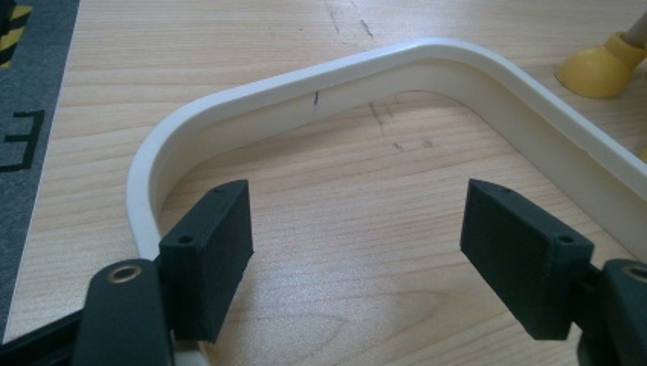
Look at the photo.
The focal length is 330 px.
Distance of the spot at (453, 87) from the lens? 185 millimeters
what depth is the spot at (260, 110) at 140 millimeters
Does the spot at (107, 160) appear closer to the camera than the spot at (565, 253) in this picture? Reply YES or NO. NO
